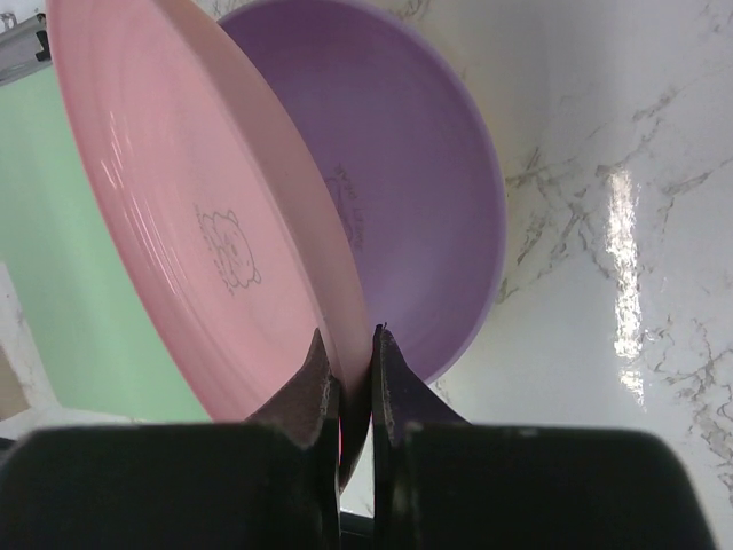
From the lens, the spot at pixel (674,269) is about 190 millimeters away.
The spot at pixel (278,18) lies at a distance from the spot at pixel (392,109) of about 62 millimeters.
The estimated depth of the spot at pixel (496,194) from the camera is 197 millimeters.
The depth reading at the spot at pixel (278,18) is 192 millimeters.
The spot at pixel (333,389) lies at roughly 96 millimeters from the camera.
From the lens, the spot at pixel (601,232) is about 197 millimeters away.
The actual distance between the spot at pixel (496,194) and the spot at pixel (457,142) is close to 29 millimeters.
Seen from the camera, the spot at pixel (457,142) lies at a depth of 198 millimeters.
